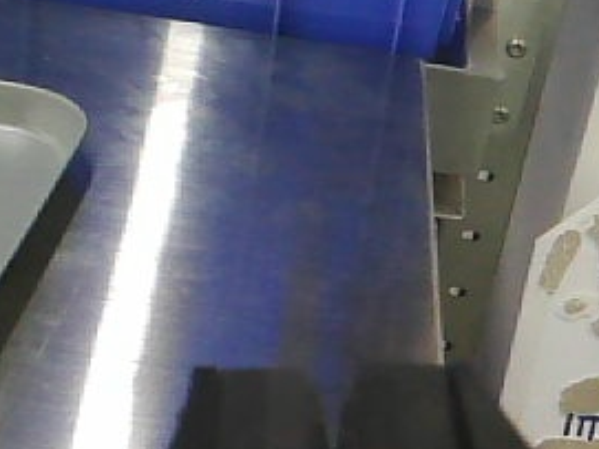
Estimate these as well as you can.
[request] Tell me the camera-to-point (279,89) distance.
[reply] 519 millimeters
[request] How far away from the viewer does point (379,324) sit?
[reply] 366 millimeters
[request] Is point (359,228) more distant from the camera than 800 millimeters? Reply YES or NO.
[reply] NO
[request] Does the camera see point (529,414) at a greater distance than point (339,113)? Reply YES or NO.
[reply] YES
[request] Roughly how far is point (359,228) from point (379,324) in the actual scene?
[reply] 61 millimeters
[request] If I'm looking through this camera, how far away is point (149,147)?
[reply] 454 millimeters
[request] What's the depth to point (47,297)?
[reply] 358 millimeters
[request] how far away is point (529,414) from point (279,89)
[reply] 496 millimeters
